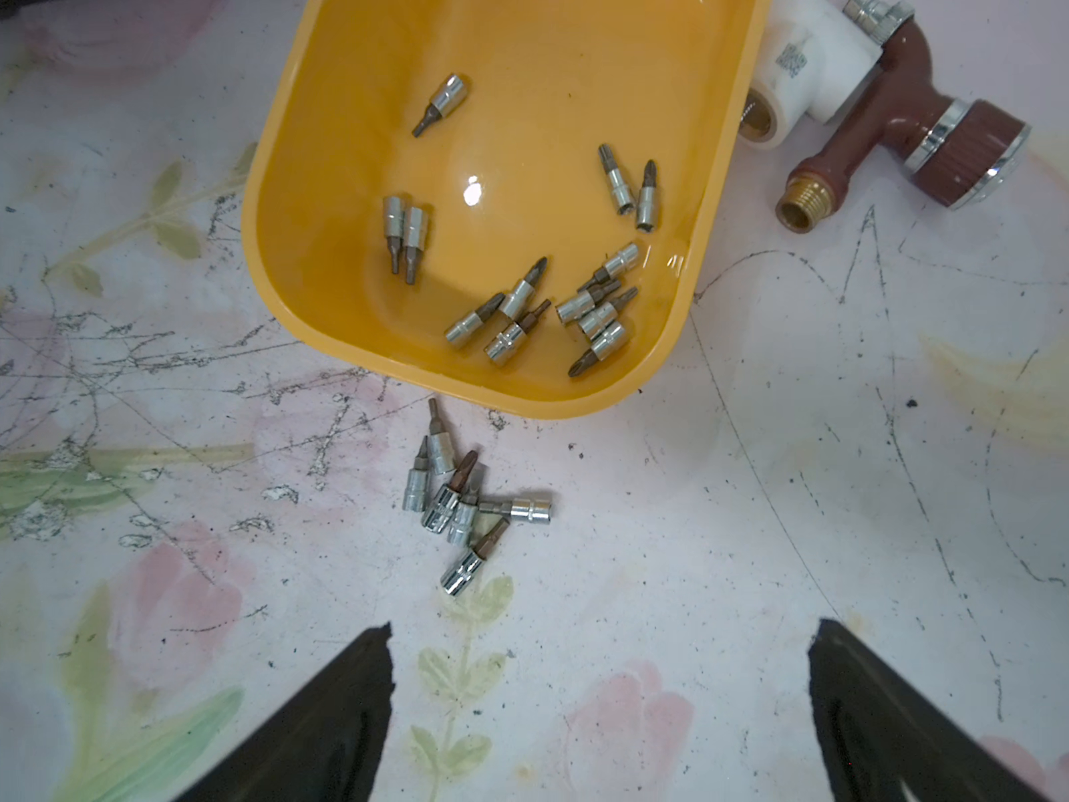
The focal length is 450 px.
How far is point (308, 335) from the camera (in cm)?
15.7
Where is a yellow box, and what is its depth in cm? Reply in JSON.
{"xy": [631, 73], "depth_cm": 22.8}
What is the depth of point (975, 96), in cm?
23.1
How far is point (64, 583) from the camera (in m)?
0.215
